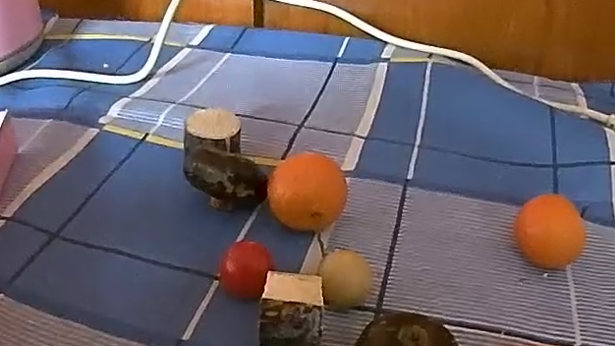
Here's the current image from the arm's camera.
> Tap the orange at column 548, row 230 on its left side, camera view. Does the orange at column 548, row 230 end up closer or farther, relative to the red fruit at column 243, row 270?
farther
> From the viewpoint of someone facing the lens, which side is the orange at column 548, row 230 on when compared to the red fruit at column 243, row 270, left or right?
left
